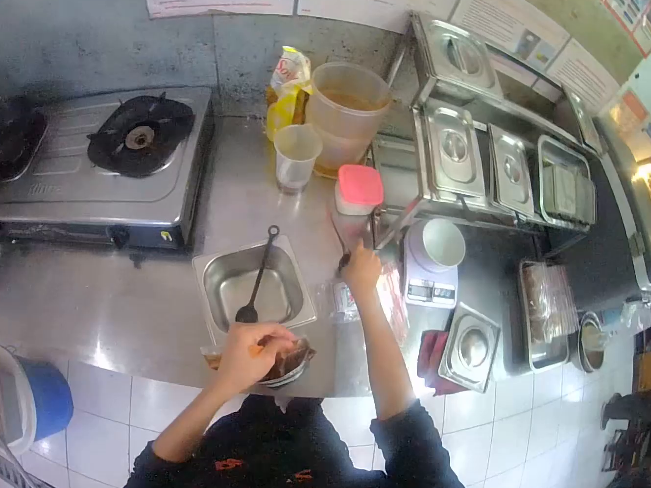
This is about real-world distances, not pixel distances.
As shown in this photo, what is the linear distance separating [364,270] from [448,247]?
0.211 meters

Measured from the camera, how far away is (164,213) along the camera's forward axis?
48.5 centimetres

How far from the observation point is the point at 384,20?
48.7 cm

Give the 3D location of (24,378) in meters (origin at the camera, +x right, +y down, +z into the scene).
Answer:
(-1.103, 0.517, 0.603)

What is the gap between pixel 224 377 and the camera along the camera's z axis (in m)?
0.314

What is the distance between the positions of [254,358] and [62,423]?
1.495 meters

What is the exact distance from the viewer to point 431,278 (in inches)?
24.72

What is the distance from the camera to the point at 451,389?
1.873 ft

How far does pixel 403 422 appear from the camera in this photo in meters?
0.332

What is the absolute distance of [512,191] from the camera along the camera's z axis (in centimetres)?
49.4

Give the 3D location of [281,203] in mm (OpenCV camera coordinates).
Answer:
(-108, -99, 734)

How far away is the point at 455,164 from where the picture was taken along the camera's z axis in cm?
48.3

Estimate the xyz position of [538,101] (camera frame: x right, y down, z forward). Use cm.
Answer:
(61.0, -38.8, 61.0)

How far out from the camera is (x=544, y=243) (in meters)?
0.703
